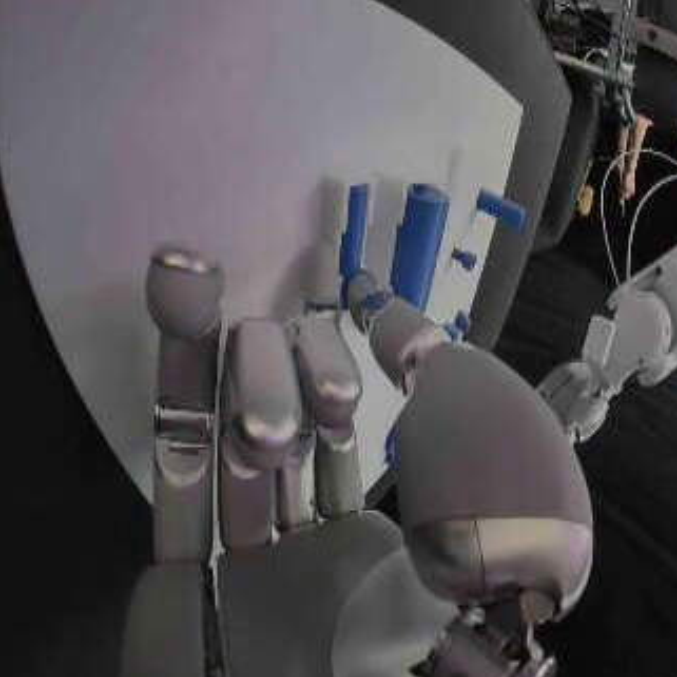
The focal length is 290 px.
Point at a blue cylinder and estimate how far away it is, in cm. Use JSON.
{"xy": [418, 241], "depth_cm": 14.1}
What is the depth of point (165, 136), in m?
0.063
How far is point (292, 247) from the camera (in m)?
0.119
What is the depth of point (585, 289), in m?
1.962
